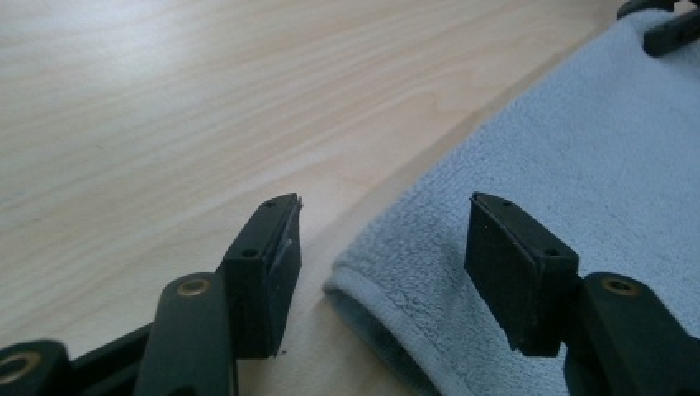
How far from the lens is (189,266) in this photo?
0.382 feet

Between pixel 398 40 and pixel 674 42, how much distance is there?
21.0cm

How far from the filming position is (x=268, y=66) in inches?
6.81

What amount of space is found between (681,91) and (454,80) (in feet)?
0.590

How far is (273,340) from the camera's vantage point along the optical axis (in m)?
0.074

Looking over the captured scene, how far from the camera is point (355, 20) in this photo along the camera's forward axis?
21.4 centimetres

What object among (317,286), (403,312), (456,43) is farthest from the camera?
(456,43)

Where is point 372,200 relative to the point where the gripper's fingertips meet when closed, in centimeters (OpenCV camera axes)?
(0.0, -0.7, 3.6)

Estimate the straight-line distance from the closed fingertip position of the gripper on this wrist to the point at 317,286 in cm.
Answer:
2.9

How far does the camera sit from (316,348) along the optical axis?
11.4cm

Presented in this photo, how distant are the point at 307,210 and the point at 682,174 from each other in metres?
0.226

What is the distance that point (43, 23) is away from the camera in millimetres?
148

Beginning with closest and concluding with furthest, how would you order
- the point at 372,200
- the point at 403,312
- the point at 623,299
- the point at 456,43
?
the point at 623,299 < the point at 403,312 < the point at 372,200 < the point at 456,43

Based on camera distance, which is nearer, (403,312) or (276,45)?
(403,312)

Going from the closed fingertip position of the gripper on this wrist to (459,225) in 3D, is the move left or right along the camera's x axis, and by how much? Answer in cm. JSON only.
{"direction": "right", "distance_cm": 2.7}

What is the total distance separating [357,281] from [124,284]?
0.238 feet

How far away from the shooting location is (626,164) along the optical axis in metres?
0.199

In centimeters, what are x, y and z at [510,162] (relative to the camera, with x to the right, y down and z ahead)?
(7.4, -1.6, 16.4)

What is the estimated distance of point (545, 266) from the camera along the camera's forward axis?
6.7 cm

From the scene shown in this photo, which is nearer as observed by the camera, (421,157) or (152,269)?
(152,269)

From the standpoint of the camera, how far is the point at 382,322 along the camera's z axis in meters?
0.090

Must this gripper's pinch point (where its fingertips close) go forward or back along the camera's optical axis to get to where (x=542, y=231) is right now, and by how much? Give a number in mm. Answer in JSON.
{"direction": "back", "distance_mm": 36}

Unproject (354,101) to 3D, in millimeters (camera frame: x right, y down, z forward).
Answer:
(2, -48, 177)

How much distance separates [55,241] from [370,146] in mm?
120

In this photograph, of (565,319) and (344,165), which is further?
(344,165)

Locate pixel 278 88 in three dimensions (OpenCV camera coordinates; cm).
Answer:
(-3.4, -5.1, 16.7)

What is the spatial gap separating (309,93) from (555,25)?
0.788 feet
